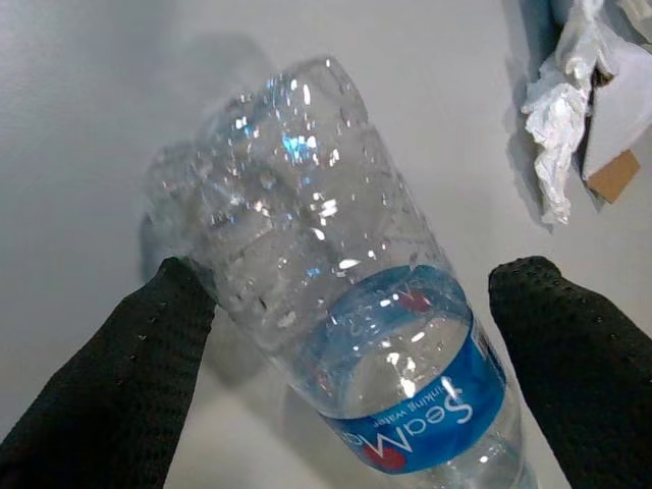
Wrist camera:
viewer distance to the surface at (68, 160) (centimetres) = 8.7
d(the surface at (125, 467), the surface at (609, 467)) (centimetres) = 7.2
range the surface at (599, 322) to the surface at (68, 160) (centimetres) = 10.5
